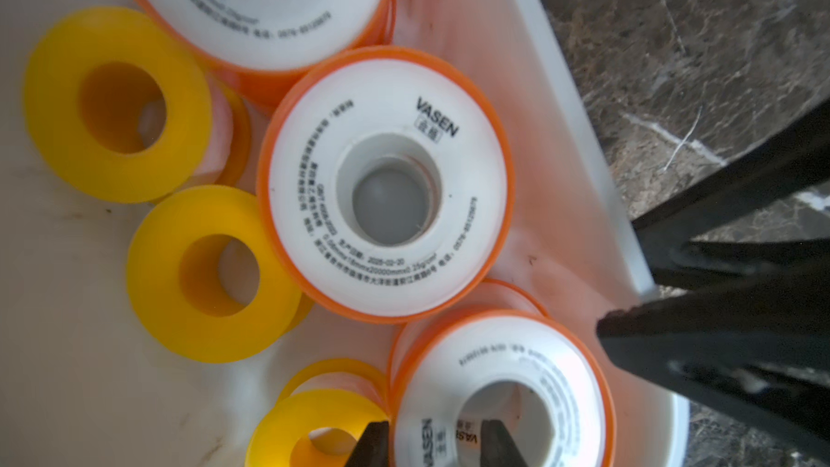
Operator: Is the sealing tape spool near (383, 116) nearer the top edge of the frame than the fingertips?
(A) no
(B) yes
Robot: (B)
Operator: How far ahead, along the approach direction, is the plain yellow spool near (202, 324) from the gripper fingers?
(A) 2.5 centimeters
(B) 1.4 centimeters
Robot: (A)
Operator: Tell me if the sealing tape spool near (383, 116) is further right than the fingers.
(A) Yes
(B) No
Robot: (B)
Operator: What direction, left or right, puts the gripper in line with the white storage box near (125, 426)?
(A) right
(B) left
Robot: (B)
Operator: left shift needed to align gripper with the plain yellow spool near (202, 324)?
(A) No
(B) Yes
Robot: (B)
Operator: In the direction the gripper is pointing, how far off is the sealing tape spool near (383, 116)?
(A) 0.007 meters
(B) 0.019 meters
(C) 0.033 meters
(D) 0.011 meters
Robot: (C)
